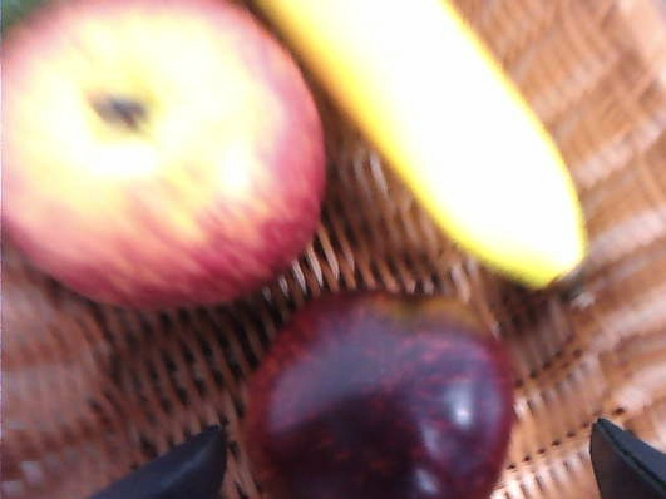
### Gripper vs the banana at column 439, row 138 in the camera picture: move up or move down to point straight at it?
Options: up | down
up

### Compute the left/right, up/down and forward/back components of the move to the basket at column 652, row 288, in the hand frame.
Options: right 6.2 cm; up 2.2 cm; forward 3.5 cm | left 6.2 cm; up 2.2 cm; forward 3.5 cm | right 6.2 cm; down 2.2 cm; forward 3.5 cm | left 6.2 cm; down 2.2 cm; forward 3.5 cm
right 6.2 cm; up 2.2 cm; forward 3.5 cm

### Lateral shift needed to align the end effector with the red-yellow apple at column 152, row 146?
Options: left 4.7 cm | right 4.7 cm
left 4.7 cm

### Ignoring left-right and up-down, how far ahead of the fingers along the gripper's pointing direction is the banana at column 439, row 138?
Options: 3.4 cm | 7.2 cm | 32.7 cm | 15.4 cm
3.4 cm

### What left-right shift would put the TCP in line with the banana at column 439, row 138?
right 0.6 cm

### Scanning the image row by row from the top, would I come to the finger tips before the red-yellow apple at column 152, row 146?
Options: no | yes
no

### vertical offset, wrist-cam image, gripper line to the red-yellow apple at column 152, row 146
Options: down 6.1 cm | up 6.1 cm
up 6.1 cm

